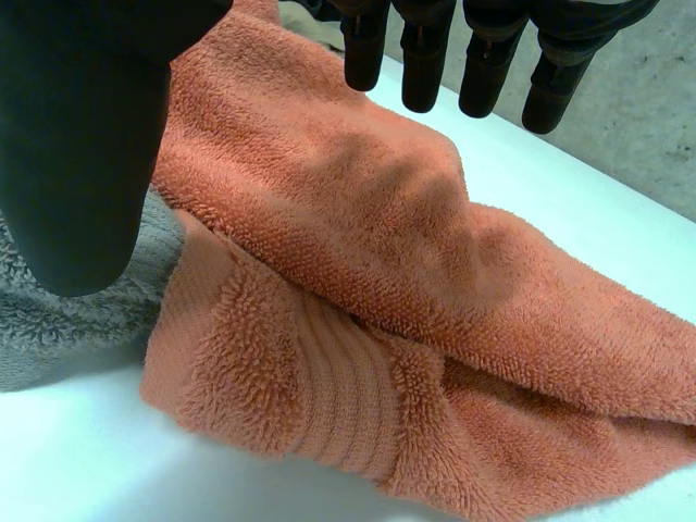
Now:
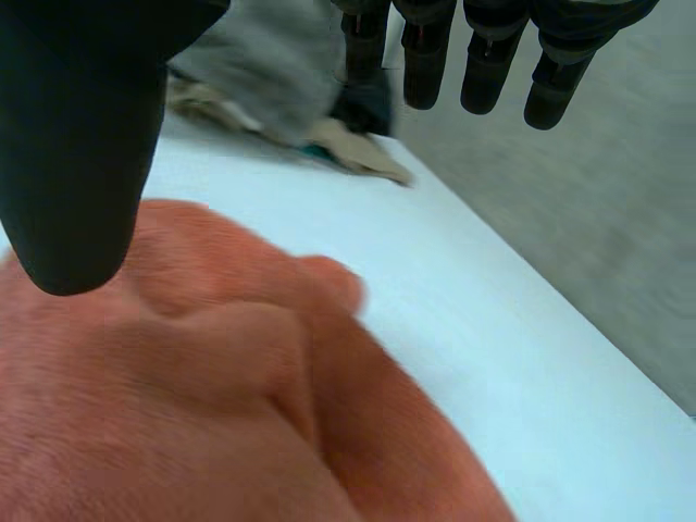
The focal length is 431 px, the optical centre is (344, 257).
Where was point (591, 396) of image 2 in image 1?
[586, 195]
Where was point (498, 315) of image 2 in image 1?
[493, 149]
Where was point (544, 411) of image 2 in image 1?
[556, 206]
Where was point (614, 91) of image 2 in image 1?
out of view
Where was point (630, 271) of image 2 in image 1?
[591, 93]
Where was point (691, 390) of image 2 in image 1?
[658, 182]
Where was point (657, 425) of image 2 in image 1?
[640, 210]
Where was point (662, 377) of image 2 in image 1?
[634, 179]
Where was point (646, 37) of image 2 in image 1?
out of view
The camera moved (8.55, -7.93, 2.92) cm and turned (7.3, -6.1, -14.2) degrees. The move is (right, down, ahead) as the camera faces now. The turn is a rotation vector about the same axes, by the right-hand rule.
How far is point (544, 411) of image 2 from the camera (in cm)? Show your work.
Match in image 1: (556, 206)
Lens distortion: small
With the camera's turn undone = (556, 206) rotated by (-7.3, 6.1, 14.2) degrees = (616, 322)
Disparity in y = 322 - 411 = -89 px
Pixels from centre = 322 - 257 = 65 px
Depth = (focal length × move down - pixels from centre × move ahead) / disparity = (431 × (-7.93) - 65 × 2.92) / (-89) = (-3417.83 - 189.8) / (-89) = -3607.63 / (-89) = 40.5 cm
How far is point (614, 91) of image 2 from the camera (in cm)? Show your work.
Match in image 1: out of view, so can't triangulate
Depth ≈ 59.9 cm
